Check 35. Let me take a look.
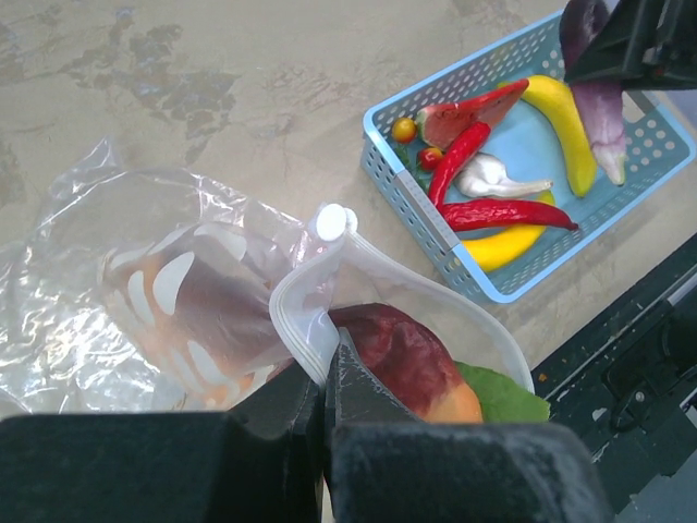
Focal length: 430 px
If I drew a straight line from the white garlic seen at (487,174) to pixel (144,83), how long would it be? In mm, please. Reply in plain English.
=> Best guess: 376 mm.
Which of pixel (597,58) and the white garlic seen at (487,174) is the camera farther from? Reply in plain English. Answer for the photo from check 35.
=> The white garlic seen at (487,174) lies farther out.
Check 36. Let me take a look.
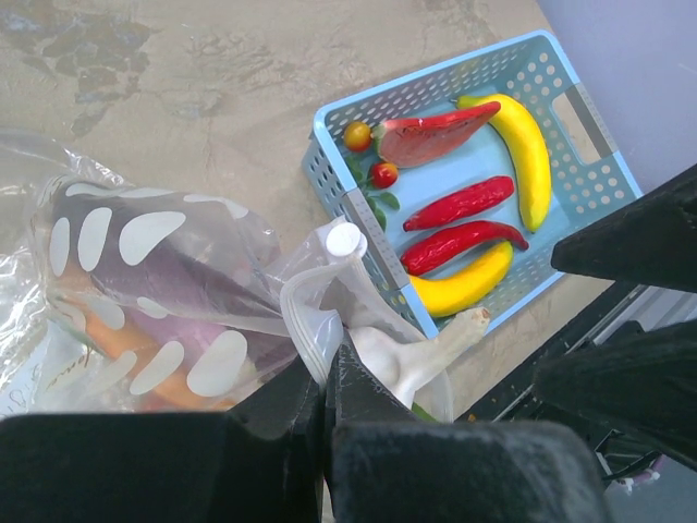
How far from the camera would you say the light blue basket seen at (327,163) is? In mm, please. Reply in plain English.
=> Estimated at 326 mm.
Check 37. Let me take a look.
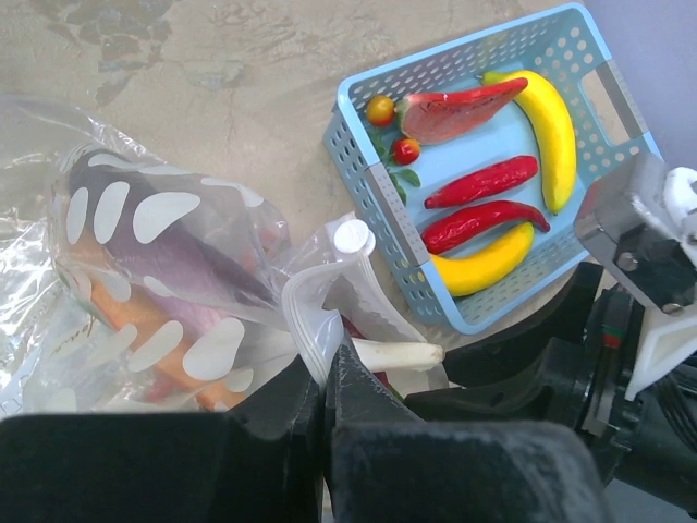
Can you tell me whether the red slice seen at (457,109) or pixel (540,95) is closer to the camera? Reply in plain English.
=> The red slice seen at (457,109) sits closer.
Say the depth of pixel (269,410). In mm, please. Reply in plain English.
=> It's 78 mm away.
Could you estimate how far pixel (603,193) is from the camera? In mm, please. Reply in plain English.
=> Estimated at 136 mm.
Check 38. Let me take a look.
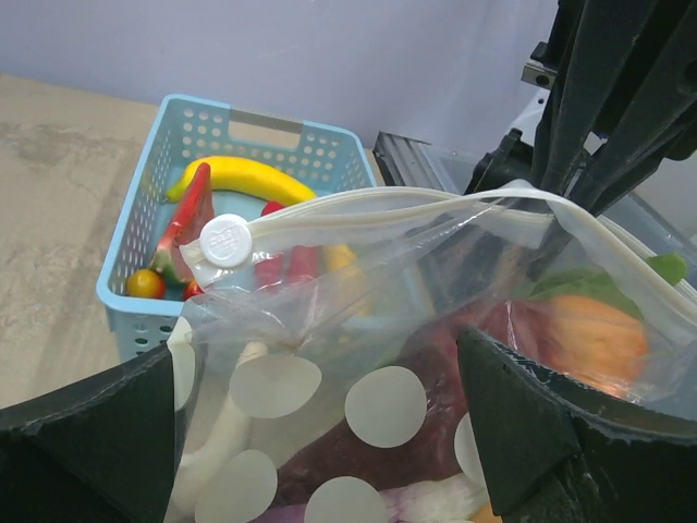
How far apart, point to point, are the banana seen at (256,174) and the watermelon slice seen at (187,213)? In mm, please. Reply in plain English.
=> I'd say 134 mm.
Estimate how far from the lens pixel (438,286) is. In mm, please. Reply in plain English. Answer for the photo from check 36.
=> Around 374 mm.
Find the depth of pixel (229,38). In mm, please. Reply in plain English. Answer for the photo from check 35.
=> Estimated at 474 mm.
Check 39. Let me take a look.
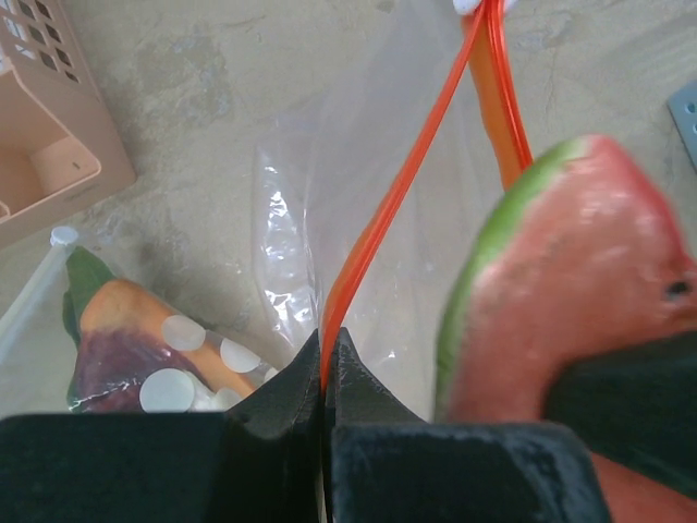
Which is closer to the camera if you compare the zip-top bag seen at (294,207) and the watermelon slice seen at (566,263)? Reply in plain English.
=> It's the watermelon slice.
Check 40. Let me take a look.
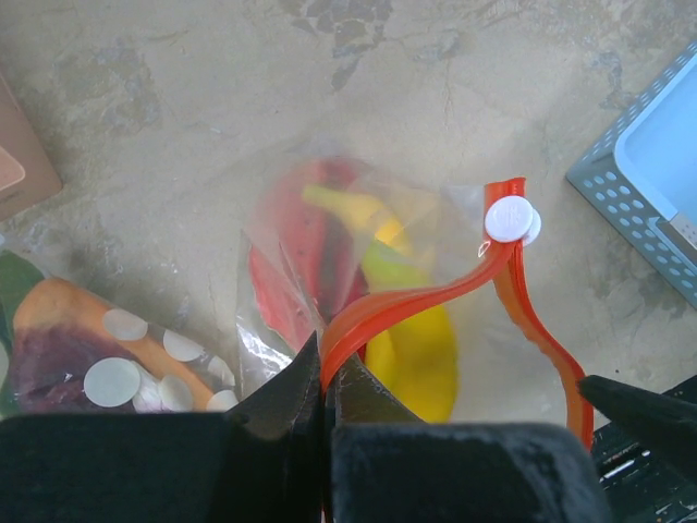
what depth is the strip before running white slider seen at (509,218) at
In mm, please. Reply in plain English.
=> Looks like 133 mm.
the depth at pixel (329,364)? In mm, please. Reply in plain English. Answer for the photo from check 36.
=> 107 mm, roughly.
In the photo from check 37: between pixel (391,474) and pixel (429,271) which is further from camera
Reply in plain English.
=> Pixel (429,271).
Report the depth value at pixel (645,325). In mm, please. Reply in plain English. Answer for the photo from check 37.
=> Looks like 144 mm.
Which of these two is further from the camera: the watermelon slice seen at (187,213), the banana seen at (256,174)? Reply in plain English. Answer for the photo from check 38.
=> The banana is deeper.
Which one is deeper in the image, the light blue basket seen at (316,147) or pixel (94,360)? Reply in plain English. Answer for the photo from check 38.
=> The light blue basket seen at (316,147), by depth.
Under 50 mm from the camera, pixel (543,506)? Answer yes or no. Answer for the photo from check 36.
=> Yes
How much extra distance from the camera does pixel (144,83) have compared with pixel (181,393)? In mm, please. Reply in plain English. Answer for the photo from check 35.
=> Around 77 mm, I think.
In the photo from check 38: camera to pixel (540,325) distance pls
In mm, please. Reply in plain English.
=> The camera is 163 mm from pixel (540,325).
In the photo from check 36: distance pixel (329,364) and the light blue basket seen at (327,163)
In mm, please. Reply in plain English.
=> About 242 mm apart.
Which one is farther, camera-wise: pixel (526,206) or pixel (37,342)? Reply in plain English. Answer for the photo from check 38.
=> Pixel (37,342) sits farther back.
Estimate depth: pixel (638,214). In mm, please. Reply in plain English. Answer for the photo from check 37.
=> It's roughly 120 mm from the lens.
